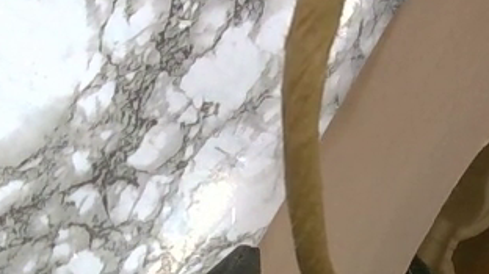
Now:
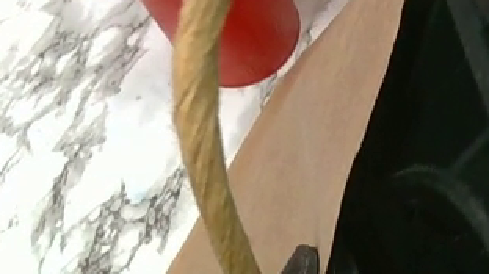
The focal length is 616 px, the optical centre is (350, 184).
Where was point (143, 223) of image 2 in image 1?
[231, 0]
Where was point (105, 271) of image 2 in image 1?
[186, 51]
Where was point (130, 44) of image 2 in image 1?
out of view
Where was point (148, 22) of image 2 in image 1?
out of view
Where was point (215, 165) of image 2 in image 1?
moved
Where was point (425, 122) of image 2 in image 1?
moved
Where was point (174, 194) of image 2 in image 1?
out of view
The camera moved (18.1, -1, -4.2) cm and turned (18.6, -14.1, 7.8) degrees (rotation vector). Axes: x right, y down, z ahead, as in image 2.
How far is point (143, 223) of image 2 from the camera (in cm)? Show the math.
Match in image 1: (231, 0)
Lens distortion: small
Without the rotation = (231, 0) rotated by (-18.6, 14.1, -7.8) degrees = (377, 214)
Parallax in x = 377 − 143 = 234 px
Pixels from centre = 377 − 350 = 27 px
Depth = (focal length × move right − pixels from centre × move ahead) ÷ parallax = (616 × 18.1 − 27 × (-4.2)) ÷ 234 = (11149.6 − (-113.4)) ÷ 234 = 11263 ÷ 234 = 48.1 cm
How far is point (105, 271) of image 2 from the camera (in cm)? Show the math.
Match in image 1: (186, 51)
Lens distortion: small
Without the rotation = (186, 51) rotated by (-18.6, 14.1, -7.8) degrees = (341, 267)
Parallax in x = 341 − 105 = 236 px
Pixels from centre = 341 − 350 = -9 px
Depth = (focal length × move right − pixels from centre × move ahead) ÷ parallax = (616 × 18.1 − (-9) × (-4.2)) ÷ 236 = (11149.6 − 37.8) ÷ 236 = 11111.8 ÷ 236 = 47.1 cm
